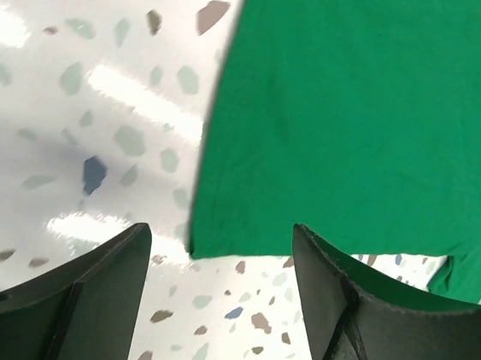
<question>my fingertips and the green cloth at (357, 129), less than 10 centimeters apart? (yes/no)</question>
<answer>No</answer>
